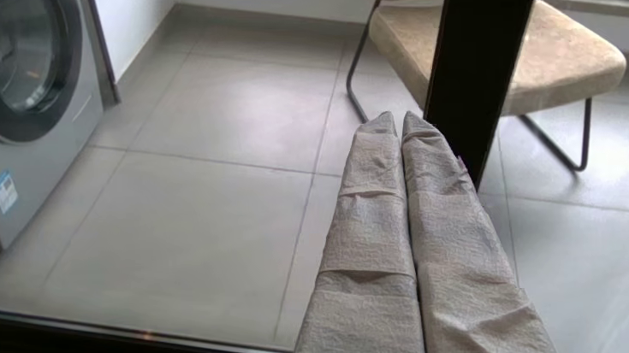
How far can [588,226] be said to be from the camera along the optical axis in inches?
59.81

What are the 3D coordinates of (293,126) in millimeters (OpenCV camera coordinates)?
(-61, -157, 1815)

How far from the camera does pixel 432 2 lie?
167.8 cm

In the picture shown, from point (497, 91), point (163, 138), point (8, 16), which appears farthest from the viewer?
point (163, 138)

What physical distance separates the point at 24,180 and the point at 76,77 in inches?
12.63

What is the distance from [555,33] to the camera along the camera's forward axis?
4.994ft

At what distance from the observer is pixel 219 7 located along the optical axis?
2.213 meters

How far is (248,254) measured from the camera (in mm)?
1457

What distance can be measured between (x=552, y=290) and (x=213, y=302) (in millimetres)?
840

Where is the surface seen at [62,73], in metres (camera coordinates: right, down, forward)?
(-0.652, -0.268, 1.503)

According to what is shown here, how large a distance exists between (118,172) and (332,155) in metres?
0.627

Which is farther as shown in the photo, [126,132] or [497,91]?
[126,132]

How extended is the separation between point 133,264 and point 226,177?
0.364 metres

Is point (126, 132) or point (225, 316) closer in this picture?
point (225, 316)

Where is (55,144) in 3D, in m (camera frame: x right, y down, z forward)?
(-0.682, -0.081, 1.530)

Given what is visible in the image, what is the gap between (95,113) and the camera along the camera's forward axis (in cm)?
172.1

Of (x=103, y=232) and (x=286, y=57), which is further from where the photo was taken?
(x=286, y=57)

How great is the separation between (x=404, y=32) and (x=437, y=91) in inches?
39.13

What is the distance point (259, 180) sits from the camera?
5.391 ft

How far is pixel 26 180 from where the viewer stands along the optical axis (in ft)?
4.702

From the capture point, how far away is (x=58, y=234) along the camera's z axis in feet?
4.942

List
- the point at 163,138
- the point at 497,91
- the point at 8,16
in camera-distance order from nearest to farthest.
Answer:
the point at 497,91
the point at 8,16
the point at 163,138

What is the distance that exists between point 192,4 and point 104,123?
67.9cm
